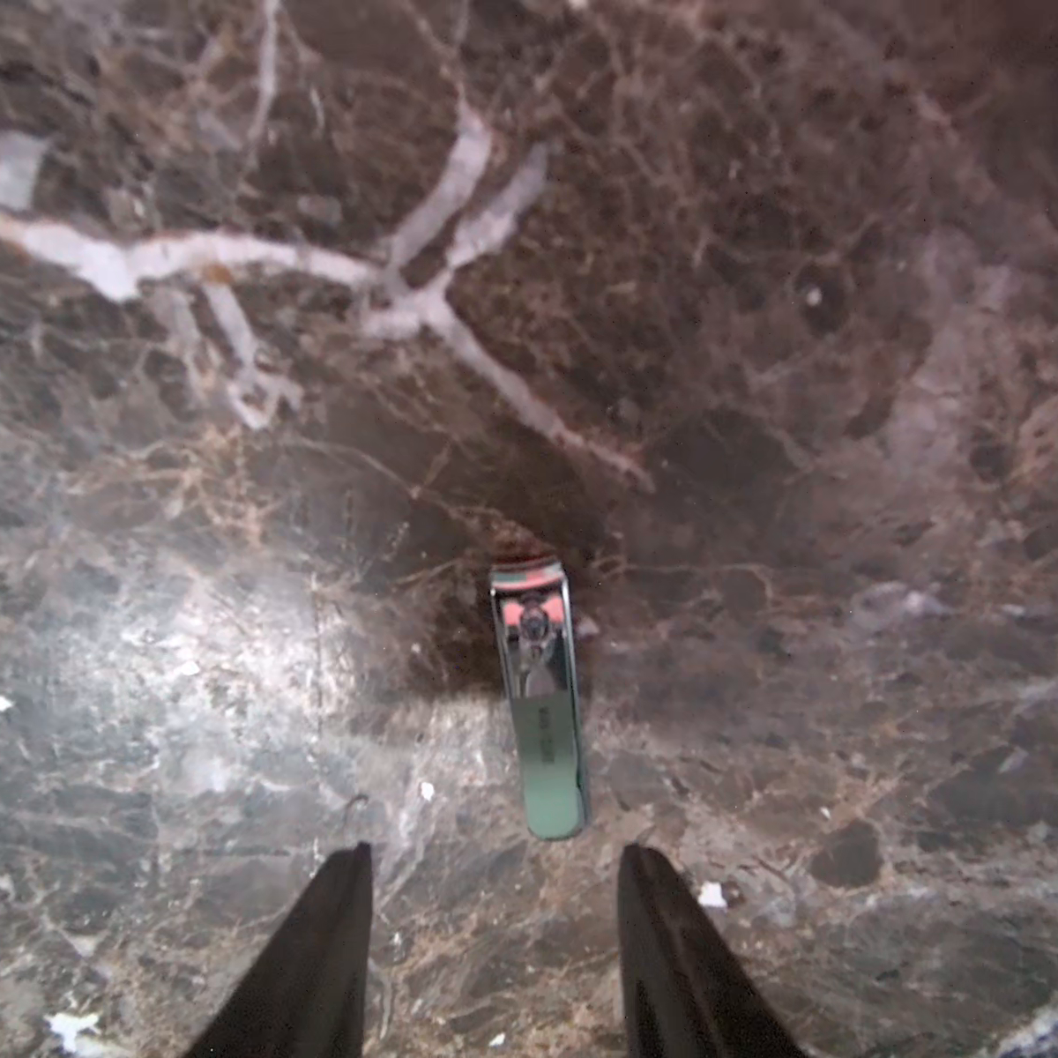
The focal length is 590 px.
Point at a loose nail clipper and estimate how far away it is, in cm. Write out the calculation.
Position in the image: (541, 704)
Edge pixels: (525, 559), (567, 839)
Size in the image = √((567 − 525)² + (839 − 559)²) = 283 px
Real size ≈ 5.6 cm
Depth = focal length × real size ÷ size in the image = 590 × 5.6 ÷ 283 = 11.7 cm
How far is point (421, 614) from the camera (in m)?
0.107
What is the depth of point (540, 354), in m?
0.094
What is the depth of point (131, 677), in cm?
10.8
